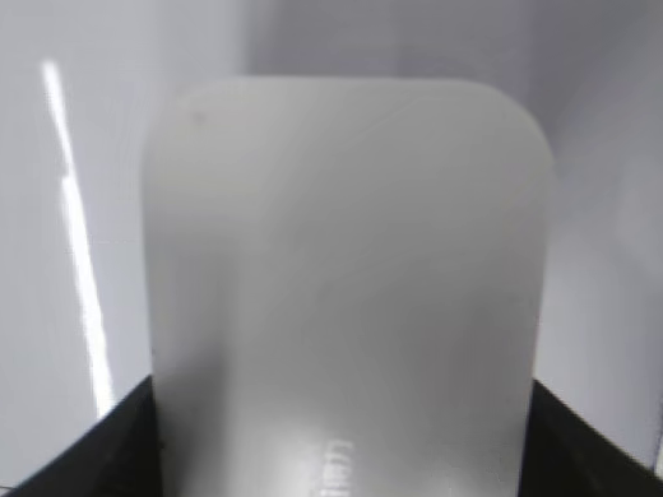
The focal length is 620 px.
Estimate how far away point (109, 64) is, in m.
0.177
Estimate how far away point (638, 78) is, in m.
0.155
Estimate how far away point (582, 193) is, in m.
0.170
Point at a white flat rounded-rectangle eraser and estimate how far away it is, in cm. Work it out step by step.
Position in the image: (346, 331)
Edge pixels: (152, 344), (534, 344)
Size in pixels = 534 - 152 = 382 px
True size: about 6.3 cm
Depth = focal length * true size / size in pixels = 620 * 6.3 / 382 = 10.2 cm
